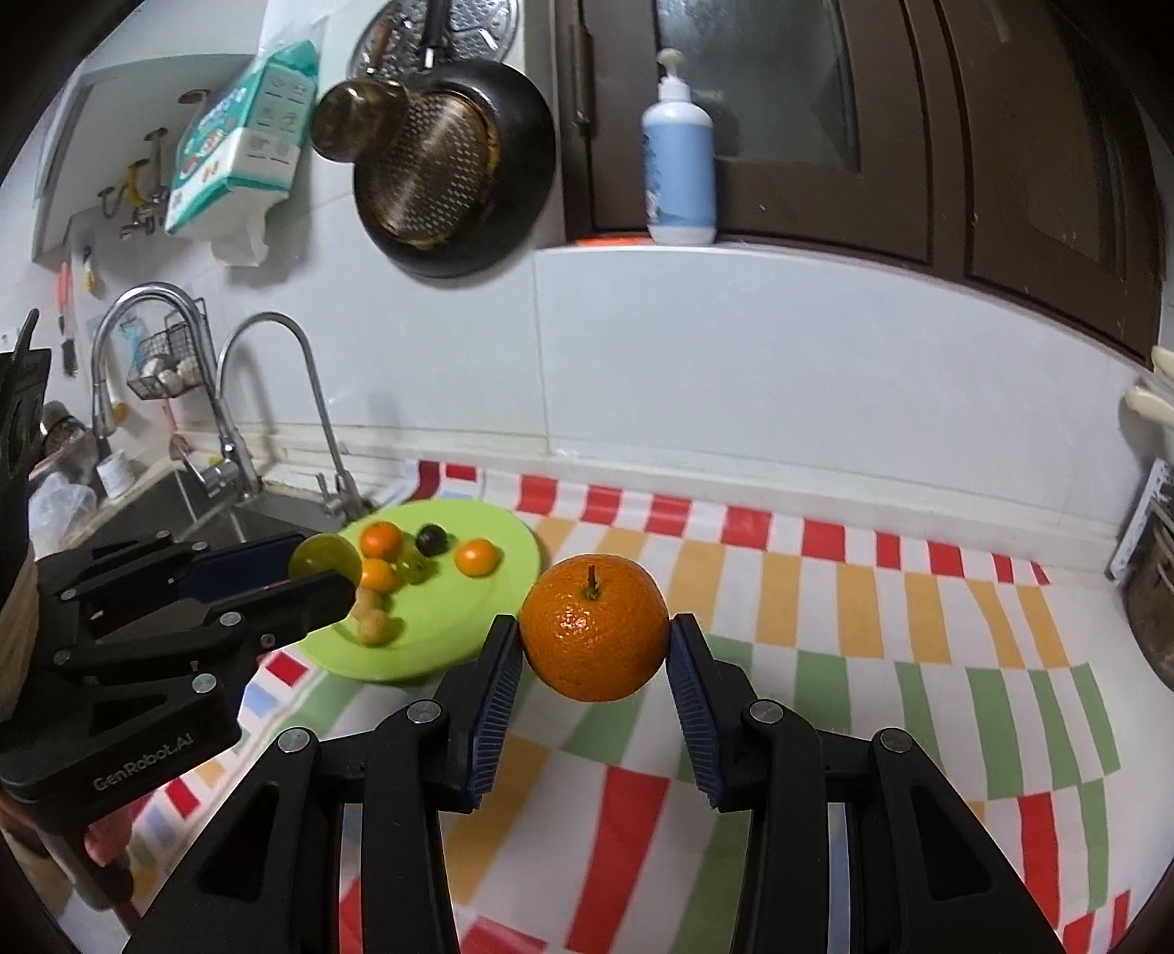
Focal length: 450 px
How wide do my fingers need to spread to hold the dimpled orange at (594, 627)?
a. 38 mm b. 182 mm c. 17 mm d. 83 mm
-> a.
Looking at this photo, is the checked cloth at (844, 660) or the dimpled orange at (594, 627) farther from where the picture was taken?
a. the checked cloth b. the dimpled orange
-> a.
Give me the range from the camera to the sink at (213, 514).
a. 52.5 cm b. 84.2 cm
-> a.
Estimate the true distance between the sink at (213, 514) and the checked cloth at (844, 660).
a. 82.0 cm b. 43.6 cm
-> a.
